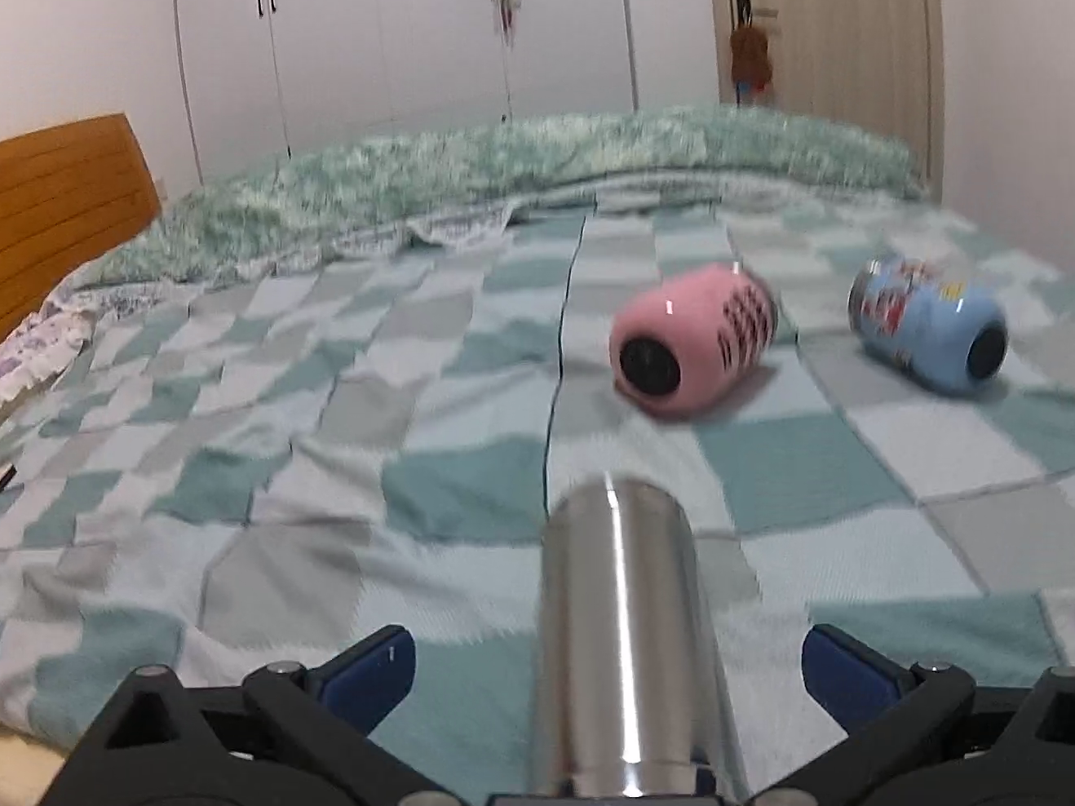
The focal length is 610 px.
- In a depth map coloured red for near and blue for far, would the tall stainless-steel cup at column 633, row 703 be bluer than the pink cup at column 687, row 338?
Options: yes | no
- no
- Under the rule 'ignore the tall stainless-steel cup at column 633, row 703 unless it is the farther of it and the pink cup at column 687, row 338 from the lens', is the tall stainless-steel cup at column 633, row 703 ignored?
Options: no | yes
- yes
